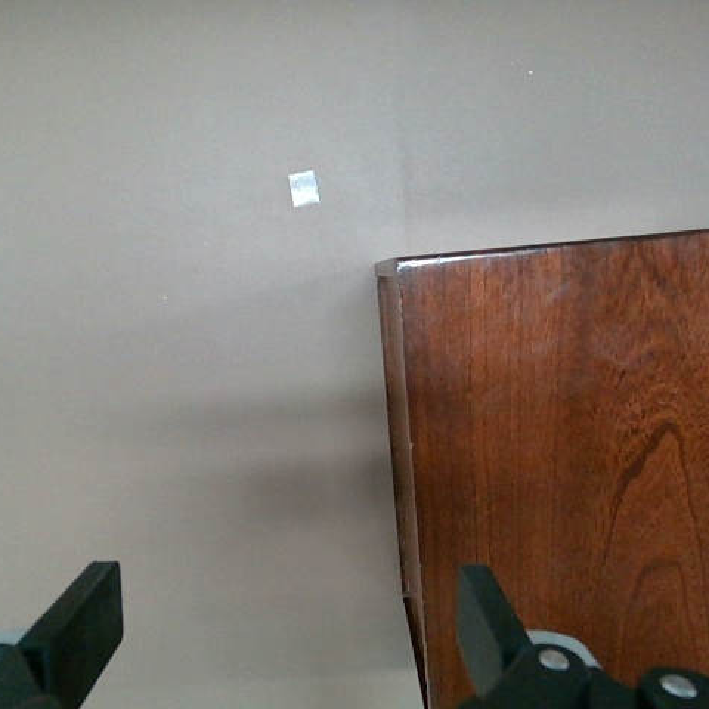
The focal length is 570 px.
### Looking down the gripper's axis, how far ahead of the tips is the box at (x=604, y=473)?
183 millimetres.

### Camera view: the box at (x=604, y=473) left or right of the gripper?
Right.

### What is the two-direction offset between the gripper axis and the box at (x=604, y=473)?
Right 180 millimetres; down 23 millimetres.

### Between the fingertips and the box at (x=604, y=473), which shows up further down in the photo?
The fingertips.

